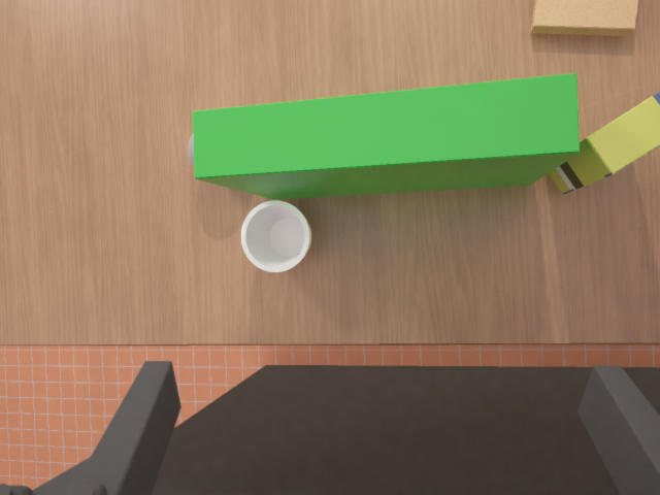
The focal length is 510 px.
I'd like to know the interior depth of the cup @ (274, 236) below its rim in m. 0.041
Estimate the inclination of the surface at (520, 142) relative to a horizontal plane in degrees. 0
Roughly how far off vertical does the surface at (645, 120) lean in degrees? 90
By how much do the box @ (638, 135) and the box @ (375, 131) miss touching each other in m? 0.012
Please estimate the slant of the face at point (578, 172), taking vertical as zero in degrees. 0
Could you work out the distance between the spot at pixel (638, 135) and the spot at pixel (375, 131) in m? 0.162
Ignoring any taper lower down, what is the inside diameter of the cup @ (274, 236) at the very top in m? 0.055
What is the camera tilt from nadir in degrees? 12
